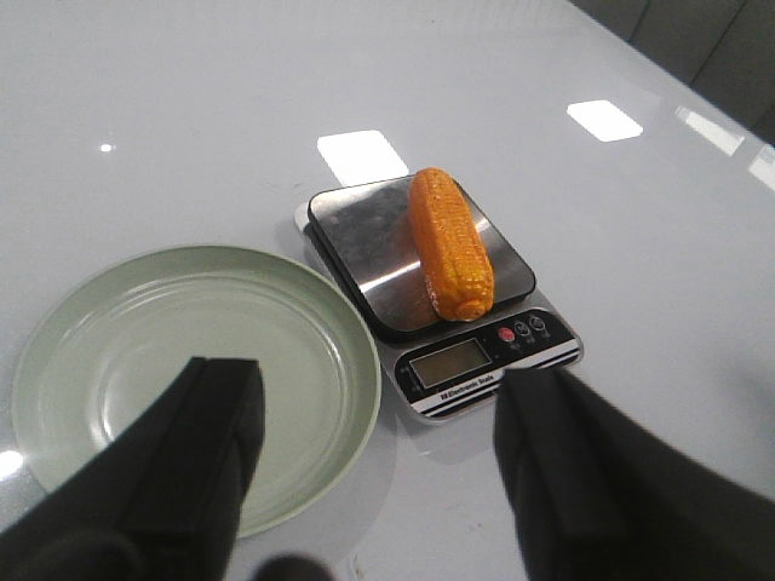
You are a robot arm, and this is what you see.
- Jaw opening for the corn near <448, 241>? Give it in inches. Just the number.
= 1.6
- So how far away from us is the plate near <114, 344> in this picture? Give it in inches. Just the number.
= 14.2
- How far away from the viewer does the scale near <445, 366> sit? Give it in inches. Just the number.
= 15.1
